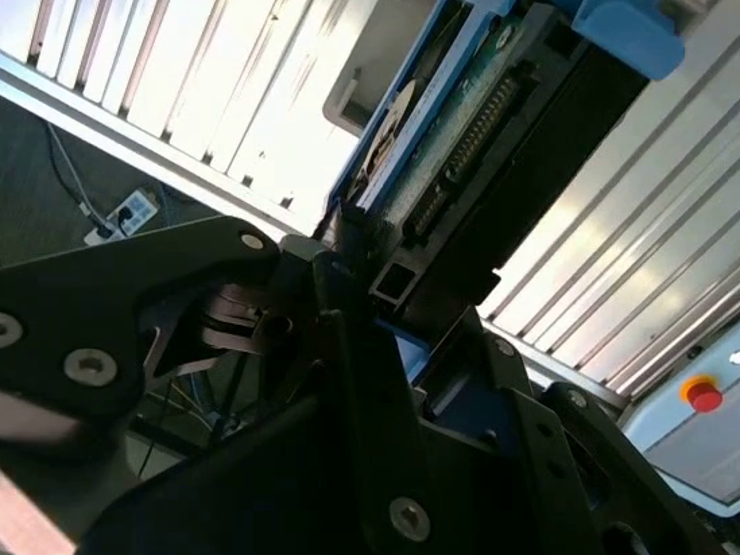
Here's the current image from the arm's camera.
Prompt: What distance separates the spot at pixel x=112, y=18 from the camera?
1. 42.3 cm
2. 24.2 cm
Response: 1

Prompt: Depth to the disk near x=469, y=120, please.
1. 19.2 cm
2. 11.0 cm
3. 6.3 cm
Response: 2

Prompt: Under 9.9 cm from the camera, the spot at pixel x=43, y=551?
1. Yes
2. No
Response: 1

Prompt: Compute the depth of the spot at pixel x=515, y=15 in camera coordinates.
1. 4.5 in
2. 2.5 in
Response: 1

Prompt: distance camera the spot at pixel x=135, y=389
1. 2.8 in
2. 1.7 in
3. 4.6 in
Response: 1

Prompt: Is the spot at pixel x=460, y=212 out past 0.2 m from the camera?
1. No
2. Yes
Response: 1

